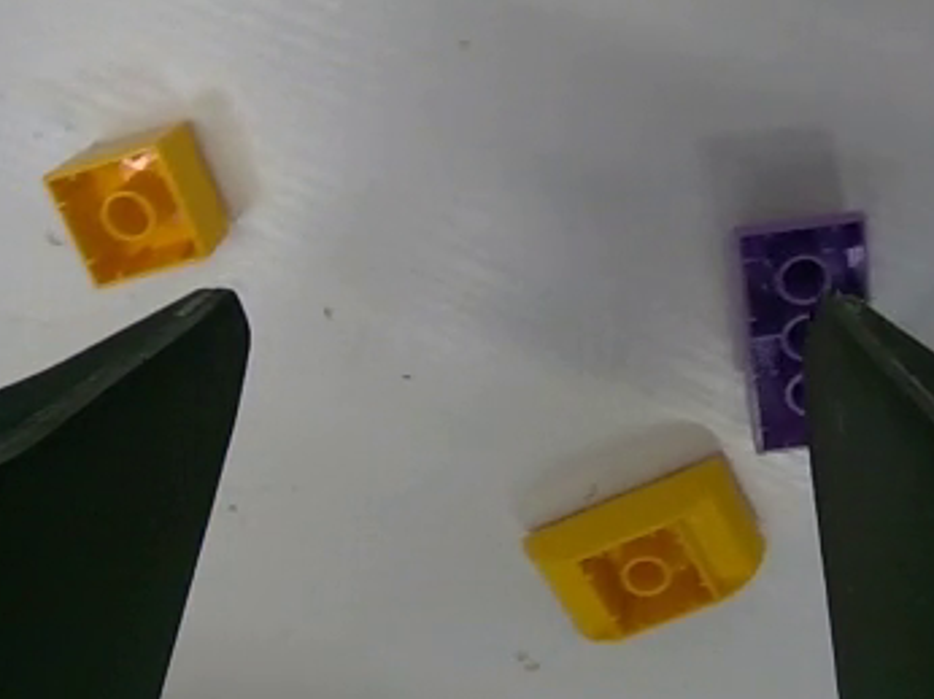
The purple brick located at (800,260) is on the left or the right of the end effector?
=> right
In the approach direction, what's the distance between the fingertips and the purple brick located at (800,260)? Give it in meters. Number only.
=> 0.071
